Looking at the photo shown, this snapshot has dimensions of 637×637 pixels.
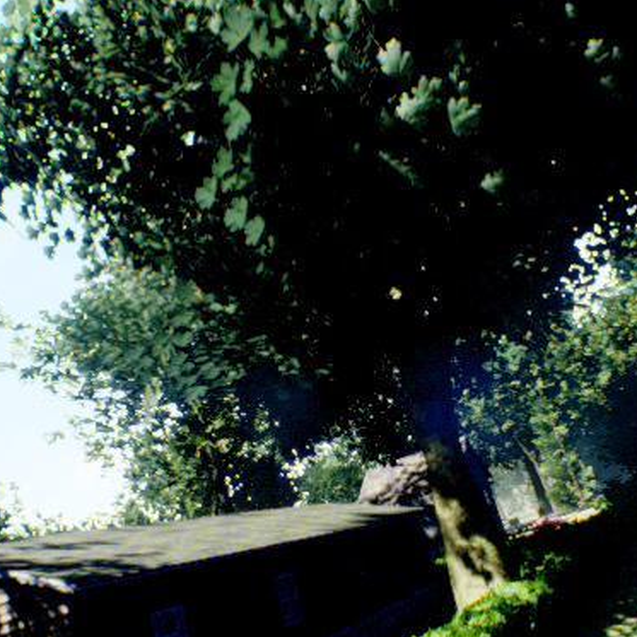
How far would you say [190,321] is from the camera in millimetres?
16361

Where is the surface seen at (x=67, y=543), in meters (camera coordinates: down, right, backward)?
(6.48, -7.07, -15.18)

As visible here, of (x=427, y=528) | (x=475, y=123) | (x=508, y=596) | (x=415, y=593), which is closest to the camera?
(x=475, y=123)

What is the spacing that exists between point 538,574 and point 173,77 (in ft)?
44.6

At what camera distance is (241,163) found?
33.7ft

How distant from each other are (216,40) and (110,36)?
166 centimetres

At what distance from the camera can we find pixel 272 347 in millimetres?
11880

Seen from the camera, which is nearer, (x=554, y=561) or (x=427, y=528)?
(x=554, y=561)

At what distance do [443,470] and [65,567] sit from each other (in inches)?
418

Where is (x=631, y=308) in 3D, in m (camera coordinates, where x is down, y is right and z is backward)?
(-0.60, 26.85, -45.58)

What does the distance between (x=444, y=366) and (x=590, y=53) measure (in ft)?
30.8

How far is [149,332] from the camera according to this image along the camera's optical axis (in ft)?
59.4

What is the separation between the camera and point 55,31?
12144 millimetres

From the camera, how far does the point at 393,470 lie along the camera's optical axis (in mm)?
52863

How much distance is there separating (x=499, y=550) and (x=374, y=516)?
9.30 meters

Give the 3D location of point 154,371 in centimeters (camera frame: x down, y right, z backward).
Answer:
(176, -486, -1681)

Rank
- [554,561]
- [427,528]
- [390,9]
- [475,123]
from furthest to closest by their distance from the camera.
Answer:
[427,528]
[554,561]
[390,9]
[475,123]

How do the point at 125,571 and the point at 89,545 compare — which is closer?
the point at 125,571

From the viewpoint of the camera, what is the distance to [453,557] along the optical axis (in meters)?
15.6

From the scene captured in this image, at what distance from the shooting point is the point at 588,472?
69750mm

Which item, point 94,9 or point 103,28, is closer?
point 94,9

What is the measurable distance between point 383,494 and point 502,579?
36981 millimetres

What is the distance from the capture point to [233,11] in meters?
7.96
